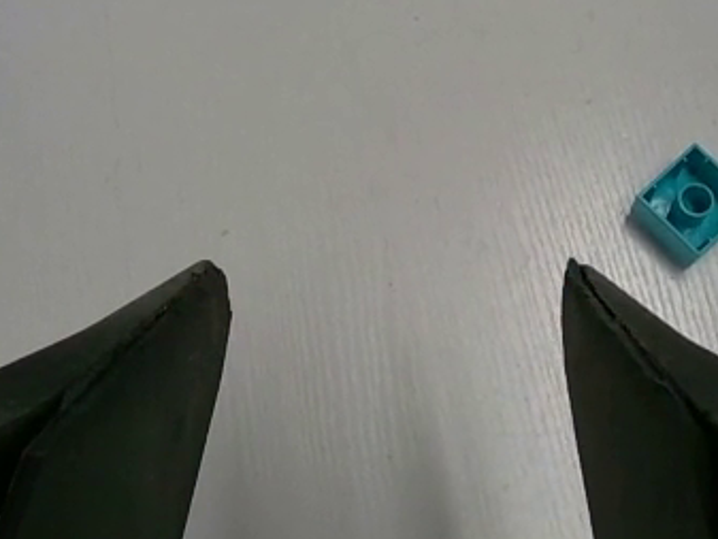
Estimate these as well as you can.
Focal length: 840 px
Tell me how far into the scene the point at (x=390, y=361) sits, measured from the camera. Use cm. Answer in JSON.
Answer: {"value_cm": 32.5}
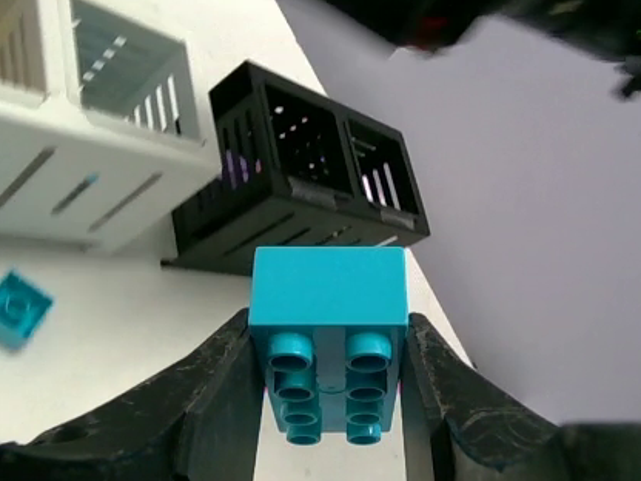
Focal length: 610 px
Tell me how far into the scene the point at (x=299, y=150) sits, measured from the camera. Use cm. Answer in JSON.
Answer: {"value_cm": 50.7}
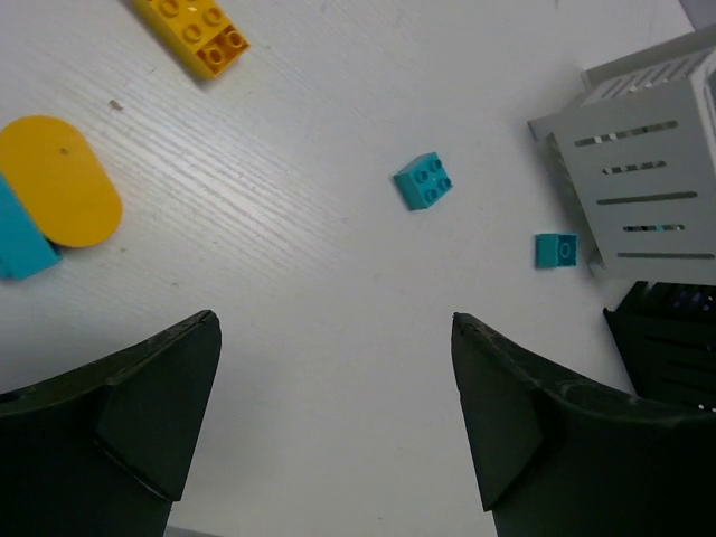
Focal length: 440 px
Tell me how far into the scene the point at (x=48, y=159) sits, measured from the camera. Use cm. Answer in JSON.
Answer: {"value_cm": 20.0}
